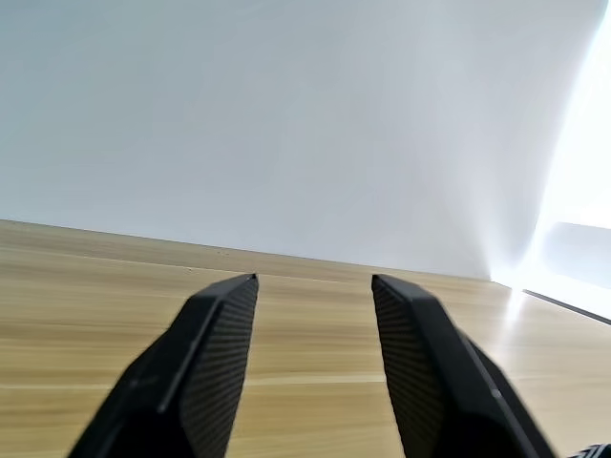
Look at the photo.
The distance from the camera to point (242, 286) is 0.086 m.
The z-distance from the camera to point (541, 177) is 0.866 m.
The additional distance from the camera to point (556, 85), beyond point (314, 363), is 0.476 m.
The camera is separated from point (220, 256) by 0.629 m.
